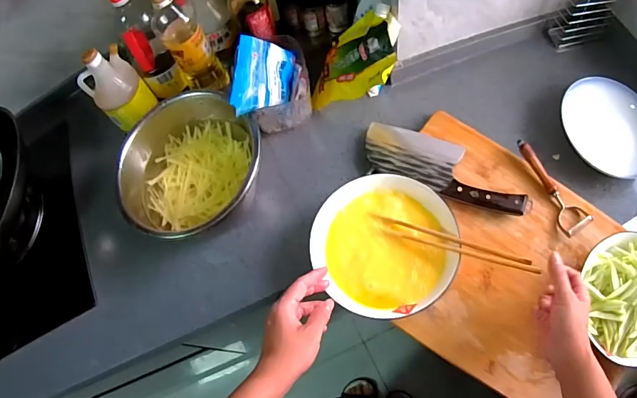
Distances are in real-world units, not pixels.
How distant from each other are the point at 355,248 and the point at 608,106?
49.9 cm

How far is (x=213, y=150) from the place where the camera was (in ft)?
2.259

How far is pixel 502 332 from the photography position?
0.554 metres

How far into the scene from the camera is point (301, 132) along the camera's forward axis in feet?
2.462

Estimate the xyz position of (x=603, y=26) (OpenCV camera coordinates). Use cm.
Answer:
(57.1, -37.1, 71.5)

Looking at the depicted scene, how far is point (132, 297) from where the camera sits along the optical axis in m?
0.673

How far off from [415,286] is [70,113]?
0.793 metres

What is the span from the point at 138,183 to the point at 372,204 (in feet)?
1.216

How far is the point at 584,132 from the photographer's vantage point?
62.3 cm

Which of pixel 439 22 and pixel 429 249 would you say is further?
pixel 439 22

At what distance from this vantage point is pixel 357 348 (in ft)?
4.393

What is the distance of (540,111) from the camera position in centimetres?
69.5

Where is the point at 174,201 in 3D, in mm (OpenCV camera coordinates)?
(-229, 3, 672)

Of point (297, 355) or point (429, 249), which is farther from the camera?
point (429, 249)

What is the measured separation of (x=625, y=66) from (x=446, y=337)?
66.9 cm

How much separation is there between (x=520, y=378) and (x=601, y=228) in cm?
26.9

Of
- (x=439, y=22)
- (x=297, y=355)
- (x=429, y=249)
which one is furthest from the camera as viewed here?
(x=439, y=22)

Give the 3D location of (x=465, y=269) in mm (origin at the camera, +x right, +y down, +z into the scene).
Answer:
(210, 102, 599)

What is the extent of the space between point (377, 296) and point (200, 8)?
0.531 metres

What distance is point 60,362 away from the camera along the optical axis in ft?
2.150

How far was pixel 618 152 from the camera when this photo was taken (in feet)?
2.009

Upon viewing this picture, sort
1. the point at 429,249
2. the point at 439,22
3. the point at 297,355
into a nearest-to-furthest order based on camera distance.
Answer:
1. the point at 297,355
2. the point at 429,249
3. the point at 439,22
